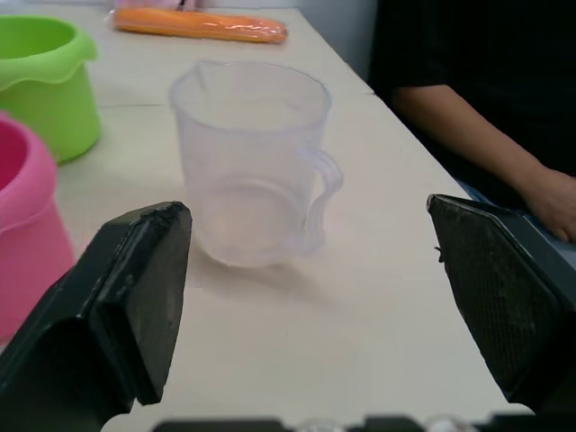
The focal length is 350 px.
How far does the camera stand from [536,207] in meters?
0.553

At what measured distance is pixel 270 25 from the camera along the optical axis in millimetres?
502

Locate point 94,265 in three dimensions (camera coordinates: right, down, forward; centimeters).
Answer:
(-3.4, 0.9, 6.1)

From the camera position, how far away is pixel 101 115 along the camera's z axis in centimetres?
32.9

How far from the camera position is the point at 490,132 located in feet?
1.892

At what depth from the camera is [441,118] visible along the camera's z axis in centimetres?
59.6

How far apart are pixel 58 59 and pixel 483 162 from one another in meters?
0.596

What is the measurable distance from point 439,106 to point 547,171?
196 mm

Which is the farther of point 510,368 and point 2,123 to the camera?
point 2,123

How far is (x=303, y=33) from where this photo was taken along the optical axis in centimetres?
58.1

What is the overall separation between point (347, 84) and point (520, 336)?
43.3 cm

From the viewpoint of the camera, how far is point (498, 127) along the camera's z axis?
1.965ft

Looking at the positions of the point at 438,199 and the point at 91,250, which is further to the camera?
the point at 438,199

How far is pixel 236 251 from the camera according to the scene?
8.28 inches

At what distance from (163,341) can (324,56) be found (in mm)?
516

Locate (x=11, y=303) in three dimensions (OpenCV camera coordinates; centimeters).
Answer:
(-12.1, 4.0, 15.2)

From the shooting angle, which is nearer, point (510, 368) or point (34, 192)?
point (510, 368)

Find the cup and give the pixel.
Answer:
(252, 163)
